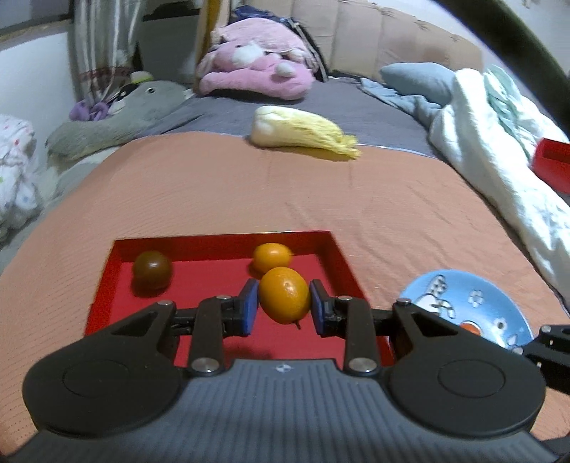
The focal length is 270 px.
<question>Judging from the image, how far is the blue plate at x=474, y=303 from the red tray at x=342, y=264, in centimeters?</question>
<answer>18.1 centimeters</answer>
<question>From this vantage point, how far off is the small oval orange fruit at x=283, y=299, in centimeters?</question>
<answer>13.4 centimeters</answer>
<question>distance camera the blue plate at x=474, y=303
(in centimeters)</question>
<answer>25.3 centimeters</answer>
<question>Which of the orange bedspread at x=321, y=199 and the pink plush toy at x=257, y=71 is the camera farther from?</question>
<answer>the pink plush toy</answer>
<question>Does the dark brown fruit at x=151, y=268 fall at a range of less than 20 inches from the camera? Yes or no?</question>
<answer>yes</answer>
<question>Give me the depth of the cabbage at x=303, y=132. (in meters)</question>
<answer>0.482 meters</answer>
